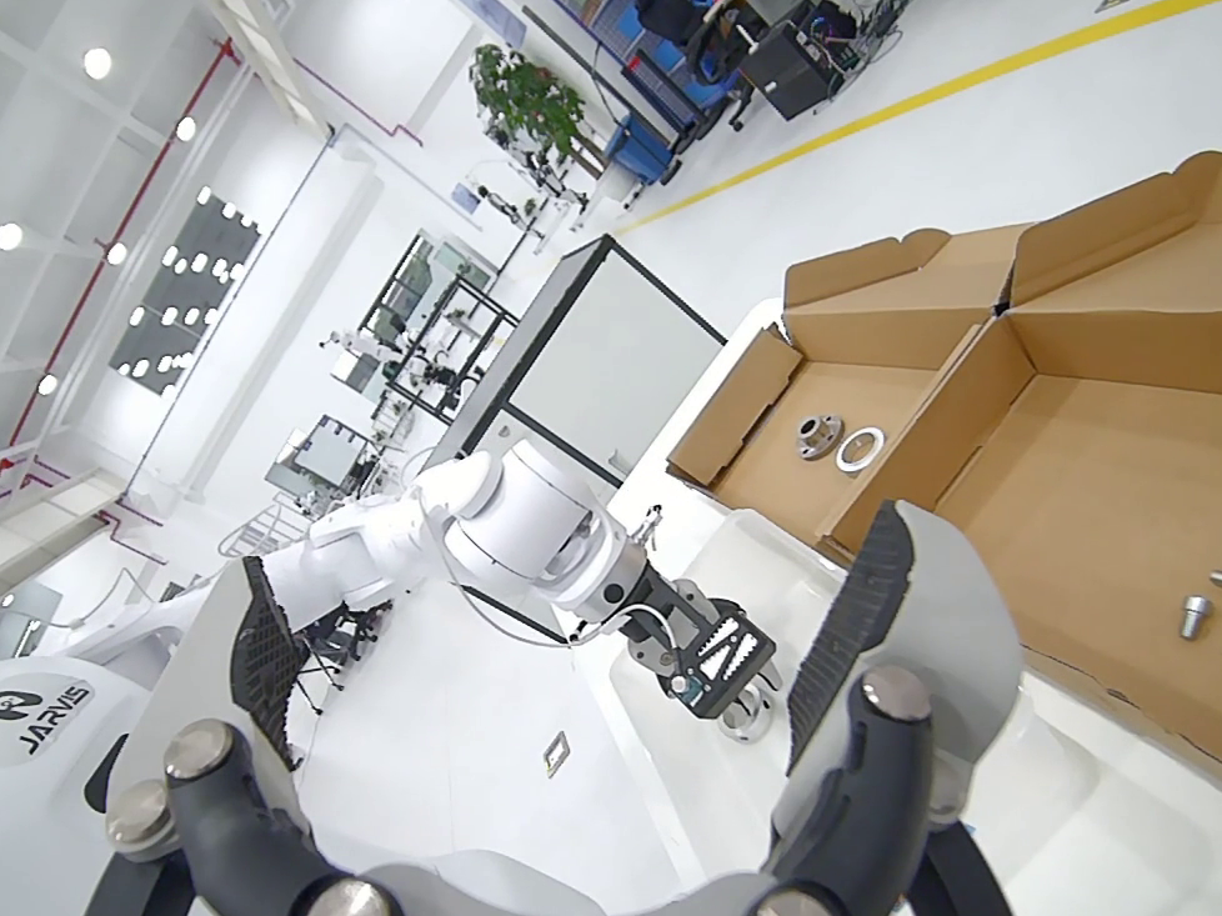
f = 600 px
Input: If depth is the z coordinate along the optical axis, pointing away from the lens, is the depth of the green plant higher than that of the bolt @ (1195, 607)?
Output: yes
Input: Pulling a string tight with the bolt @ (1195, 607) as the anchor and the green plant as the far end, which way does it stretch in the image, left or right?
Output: left
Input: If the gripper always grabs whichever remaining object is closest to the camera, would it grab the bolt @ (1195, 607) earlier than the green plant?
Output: yes
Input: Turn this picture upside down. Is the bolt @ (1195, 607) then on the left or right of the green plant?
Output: left
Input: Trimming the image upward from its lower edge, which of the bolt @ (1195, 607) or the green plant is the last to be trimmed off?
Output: the green plant
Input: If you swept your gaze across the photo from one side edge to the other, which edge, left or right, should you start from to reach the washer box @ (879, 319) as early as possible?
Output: right
